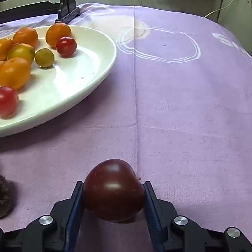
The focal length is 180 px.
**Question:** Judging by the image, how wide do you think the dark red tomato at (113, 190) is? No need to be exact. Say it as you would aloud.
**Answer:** Four centimetres.

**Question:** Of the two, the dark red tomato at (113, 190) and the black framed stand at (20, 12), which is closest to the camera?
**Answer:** The dark red tomato.

